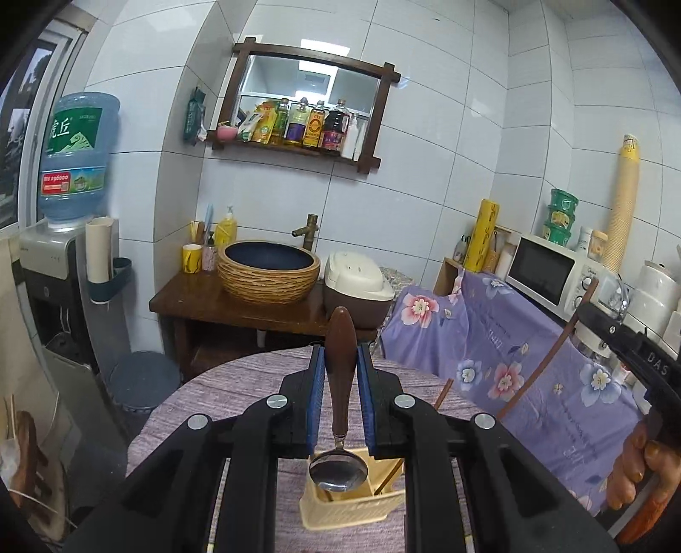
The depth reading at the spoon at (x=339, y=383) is 12.0 centimeters.
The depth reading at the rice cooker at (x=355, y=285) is 78.1 centimeters.
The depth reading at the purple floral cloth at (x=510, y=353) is 79.1 centimeters.
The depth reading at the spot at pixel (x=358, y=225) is 121.0 centimeters.
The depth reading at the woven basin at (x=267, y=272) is 77.1 centimeters.
